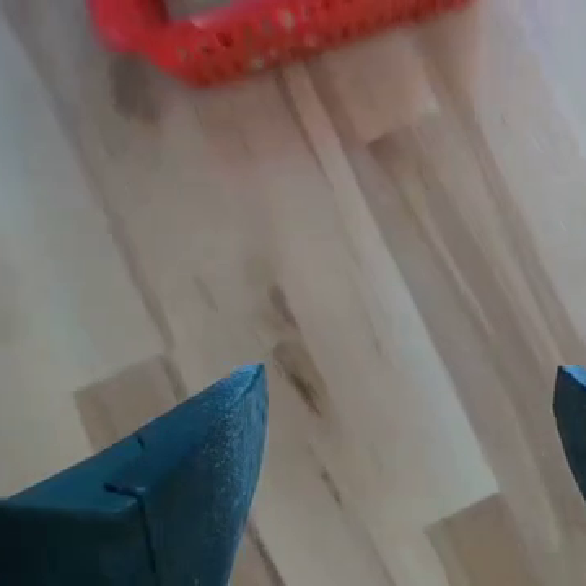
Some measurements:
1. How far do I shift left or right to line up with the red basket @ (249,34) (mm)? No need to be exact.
Probably 49 mm to the left.
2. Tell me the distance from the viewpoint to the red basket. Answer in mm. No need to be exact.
Around 169 mm.
